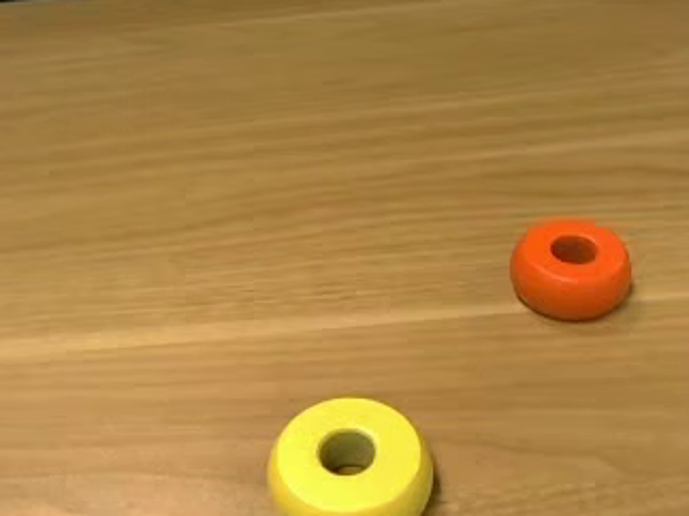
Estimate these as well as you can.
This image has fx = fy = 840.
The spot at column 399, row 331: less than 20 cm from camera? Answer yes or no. no
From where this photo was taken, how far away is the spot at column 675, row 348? Roughly 29.2 cm from the viewpoint.
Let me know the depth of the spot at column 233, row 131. I'd estimate 42.7 cm.
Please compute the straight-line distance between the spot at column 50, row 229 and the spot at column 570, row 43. It comes to 30.3 cm.
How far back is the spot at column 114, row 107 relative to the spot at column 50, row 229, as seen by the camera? Looks like 8.6 cm.
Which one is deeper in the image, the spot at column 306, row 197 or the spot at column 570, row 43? The spot at column 570, row 43, I'd say.
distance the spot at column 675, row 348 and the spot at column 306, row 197 Estimated: 16.8 cm.
